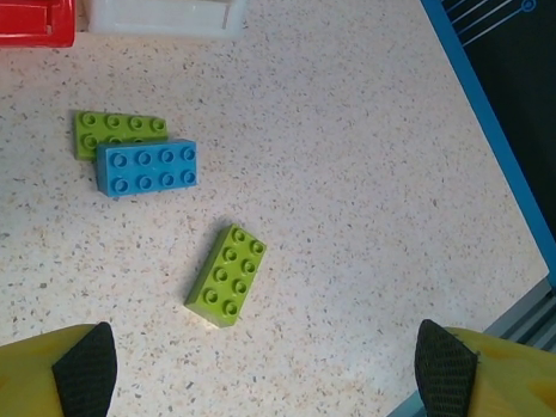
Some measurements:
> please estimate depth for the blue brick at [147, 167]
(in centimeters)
That's 30.0 centimeters.
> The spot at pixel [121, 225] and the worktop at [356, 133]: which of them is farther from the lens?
I think the worktop at [356, 133].
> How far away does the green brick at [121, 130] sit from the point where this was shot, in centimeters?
Roughly 31.4 centimeters from the viewpoint.
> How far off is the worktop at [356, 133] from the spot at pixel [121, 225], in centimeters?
I get 25.5 centimeters.
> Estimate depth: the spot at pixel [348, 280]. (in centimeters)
It's about 40.2 centimeters away.
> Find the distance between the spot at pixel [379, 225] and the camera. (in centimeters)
Looks like 44.4 centimeters.
